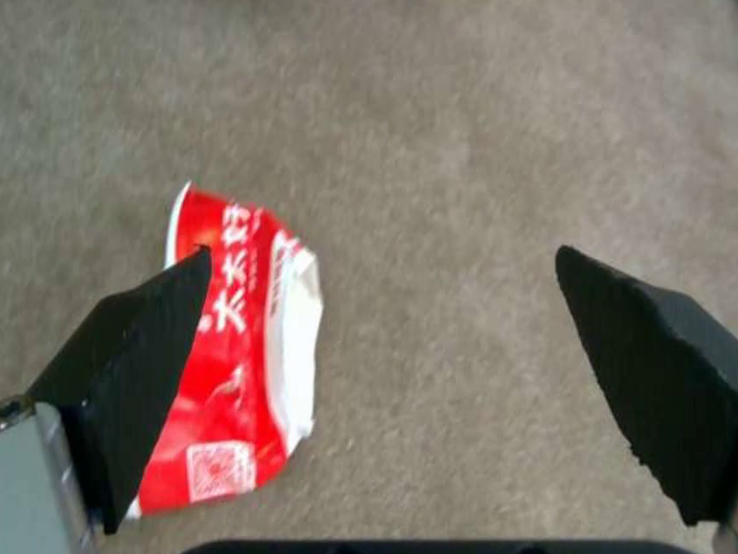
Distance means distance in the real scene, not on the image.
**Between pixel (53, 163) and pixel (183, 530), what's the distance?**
~21.4 cm

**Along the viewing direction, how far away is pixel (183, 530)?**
~28.6 cm

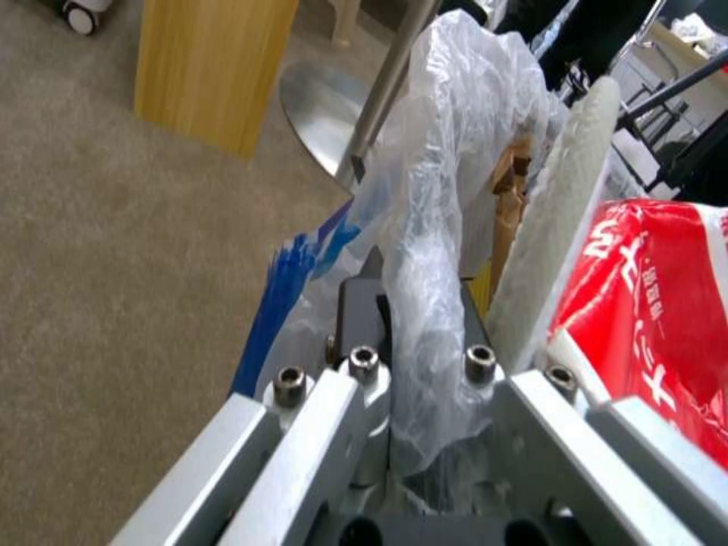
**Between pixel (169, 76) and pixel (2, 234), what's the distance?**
~33.8 cm

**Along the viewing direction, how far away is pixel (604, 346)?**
~12.4 cm

